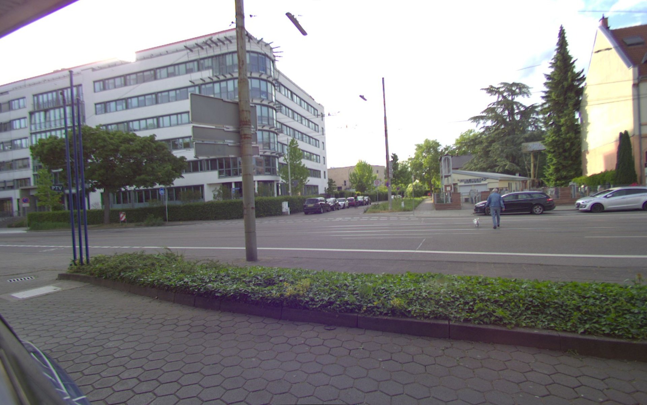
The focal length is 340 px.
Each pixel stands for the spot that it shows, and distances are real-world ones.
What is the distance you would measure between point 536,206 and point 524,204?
748 mm

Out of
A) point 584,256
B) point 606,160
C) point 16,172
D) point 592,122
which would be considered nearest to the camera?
point 584,256

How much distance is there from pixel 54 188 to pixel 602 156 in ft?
221

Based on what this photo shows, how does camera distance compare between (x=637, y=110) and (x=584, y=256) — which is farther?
(x=637, y=110)

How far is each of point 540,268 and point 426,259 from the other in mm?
2716

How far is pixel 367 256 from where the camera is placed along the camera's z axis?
993 centimetres

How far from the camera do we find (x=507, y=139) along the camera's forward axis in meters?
69.6

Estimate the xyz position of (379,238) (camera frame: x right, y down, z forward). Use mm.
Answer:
(2469, 1424, 13479)

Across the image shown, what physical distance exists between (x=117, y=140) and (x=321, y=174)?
45.0m

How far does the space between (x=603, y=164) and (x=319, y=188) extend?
151ft

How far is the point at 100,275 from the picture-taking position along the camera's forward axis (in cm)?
719

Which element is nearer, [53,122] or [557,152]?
[557,152]

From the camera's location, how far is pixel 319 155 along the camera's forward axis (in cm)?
7052

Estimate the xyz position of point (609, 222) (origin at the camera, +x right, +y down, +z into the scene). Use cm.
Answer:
(1242, 88, 1435)

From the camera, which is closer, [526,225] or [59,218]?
[526,225]

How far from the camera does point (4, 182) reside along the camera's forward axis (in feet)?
180

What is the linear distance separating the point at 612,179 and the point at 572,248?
24792 mm

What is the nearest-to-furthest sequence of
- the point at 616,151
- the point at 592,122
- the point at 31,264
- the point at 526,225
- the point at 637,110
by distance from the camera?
1. the point at 31,264
2. the point at 526,225
3. the point at 637,110
4. the point at 616,151
5. the point at 592,122

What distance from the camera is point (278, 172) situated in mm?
45319

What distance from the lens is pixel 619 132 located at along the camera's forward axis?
94.7 feet

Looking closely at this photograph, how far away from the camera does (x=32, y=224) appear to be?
114ft

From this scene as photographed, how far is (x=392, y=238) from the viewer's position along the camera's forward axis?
13.2m

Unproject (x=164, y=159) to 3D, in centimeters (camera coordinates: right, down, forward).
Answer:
(-1472, -388, 3205)
